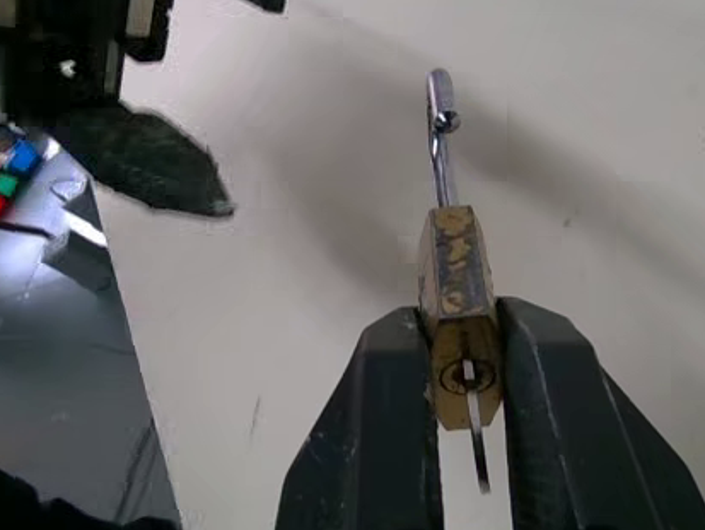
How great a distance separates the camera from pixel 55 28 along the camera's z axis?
6.85 inches

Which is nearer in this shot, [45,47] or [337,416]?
[337,416]

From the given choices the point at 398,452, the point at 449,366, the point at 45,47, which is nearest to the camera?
the point at 398,452

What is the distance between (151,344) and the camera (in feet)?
0.887

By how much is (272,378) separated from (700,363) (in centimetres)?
13.0

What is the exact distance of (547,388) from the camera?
0.071 metres

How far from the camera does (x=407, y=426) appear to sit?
0.069 m

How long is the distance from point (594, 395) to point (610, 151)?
13.2cm

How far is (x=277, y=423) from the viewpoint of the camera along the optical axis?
0.211 m

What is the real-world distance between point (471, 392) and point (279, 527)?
3.9cm

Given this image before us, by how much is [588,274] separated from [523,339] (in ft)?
0.319

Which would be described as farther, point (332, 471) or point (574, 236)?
point (574, 236)

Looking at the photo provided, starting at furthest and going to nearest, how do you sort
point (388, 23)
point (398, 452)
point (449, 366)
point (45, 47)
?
point (388, 23)
point (45, 47)
point (449, 366)
point (398, 452)

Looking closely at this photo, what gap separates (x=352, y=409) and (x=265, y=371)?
15.6 centimetres

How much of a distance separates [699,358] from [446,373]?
0.265 feet

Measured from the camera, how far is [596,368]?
0.244 feet

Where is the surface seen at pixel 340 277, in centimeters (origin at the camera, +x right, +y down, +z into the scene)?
(-0.4, 0.4, 22.5)

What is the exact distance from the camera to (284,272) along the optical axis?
0.243 meters

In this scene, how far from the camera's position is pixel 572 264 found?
0.176 metres

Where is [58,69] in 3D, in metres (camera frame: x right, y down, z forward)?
(-0.078, -0.052, 0.181)

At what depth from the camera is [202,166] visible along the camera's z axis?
17.6 centimetres

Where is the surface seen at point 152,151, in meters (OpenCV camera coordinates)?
(-0.051, -0.029, 0.174)
